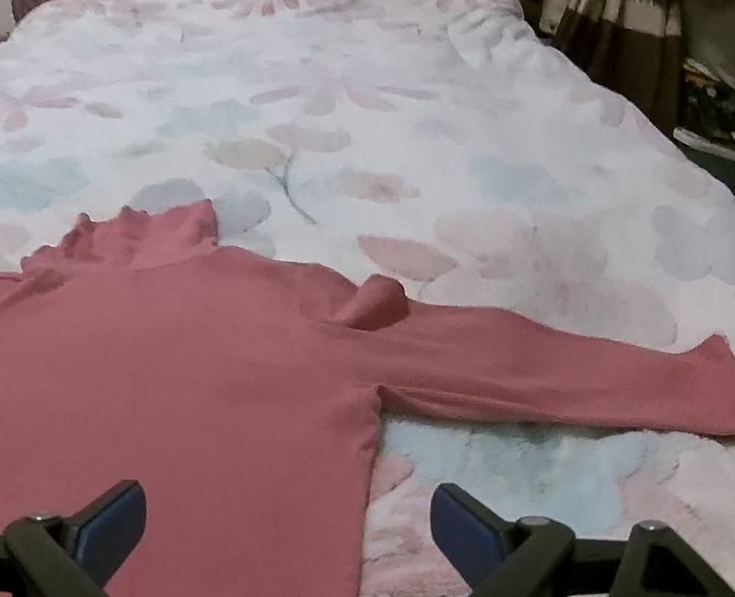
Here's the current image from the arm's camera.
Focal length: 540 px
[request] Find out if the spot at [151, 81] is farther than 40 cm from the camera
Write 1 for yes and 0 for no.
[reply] 1
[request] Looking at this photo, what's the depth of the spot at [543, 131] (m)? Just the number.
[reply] 0.768
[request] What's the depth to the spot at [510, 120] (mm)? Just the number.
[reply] 791
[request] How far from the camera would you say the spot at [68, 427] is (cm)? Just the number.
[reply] 27.8
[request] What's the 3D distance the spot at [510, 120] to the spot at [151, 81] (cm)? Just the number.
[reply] 62.4
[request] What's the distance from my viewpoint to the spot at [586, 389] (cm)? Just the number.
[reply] 37.5
